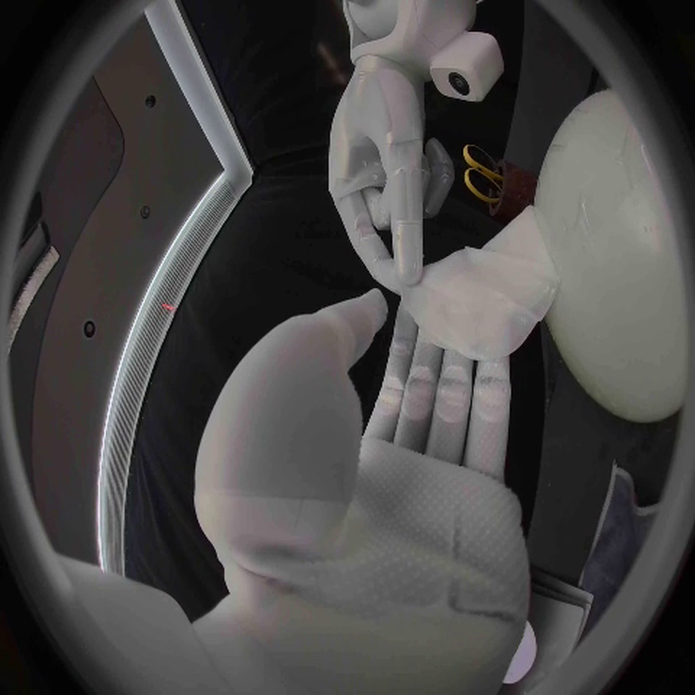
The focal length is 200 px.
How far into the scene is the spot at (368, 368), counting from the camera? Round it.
63 cm.
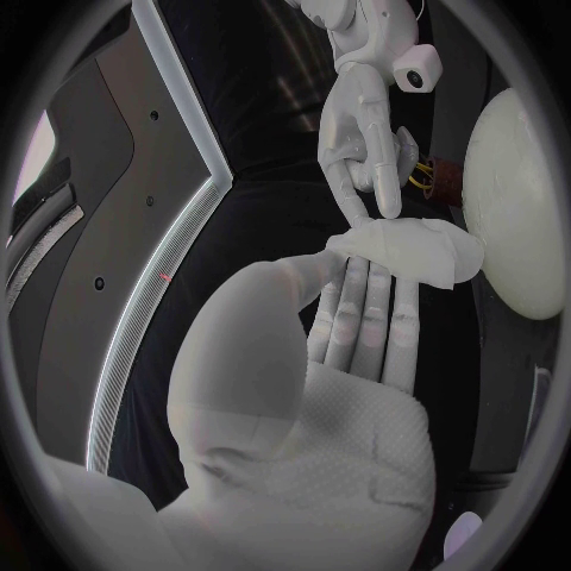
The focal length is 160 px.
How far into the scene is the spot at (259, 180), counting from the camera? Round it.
131 cm.
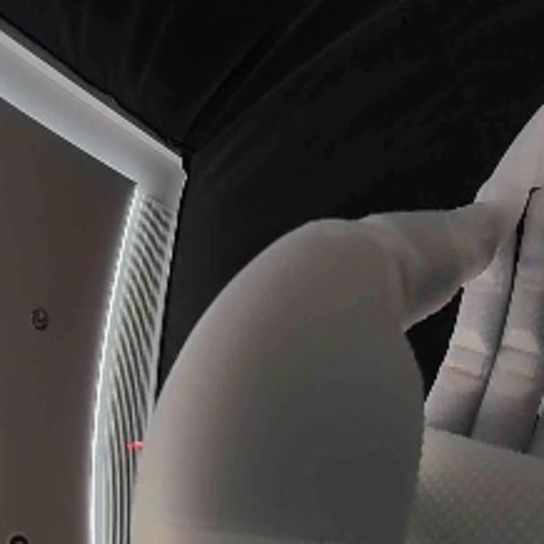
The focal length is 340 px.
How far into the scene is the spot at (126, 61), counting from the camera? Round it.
130 cm.
